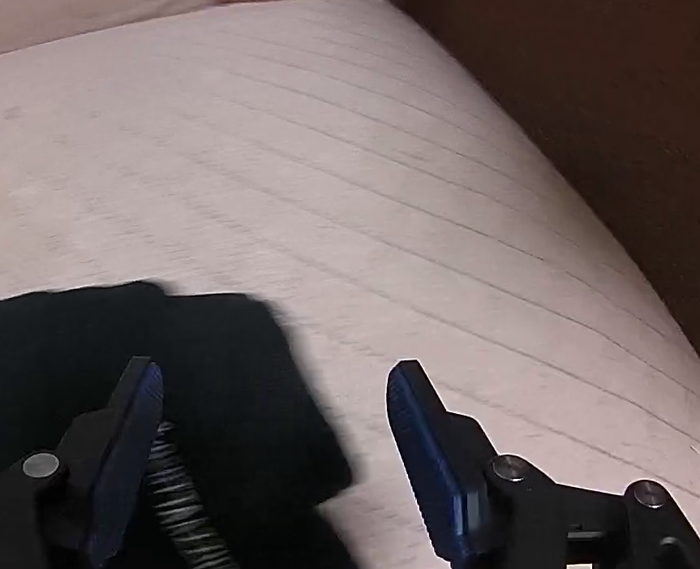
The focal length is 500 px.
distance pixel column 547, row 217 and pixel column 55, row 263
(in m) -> Around 0.308m
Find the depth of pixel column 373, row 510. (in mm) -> Around 185mm
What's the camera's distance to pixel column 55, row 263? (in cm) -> Around 24.4cm
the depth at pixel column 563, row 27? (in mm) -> Around 350mm
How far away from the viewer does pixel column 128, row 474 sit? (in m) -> Around 0.082m
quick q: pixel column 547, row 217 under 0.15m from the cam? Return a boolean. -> False
